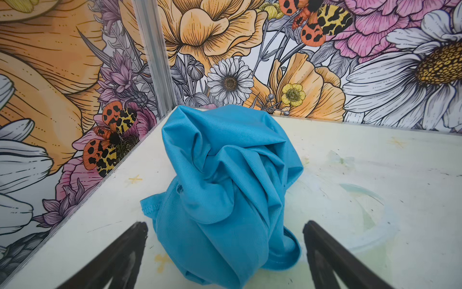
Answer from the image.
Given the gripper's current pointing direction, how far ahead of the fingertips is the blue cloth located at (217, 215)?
about 4.1 cm

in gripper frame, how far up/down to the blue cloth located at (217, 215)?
3.5 cm down

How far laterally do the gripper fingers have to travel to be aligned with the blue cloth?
0.6 cm left

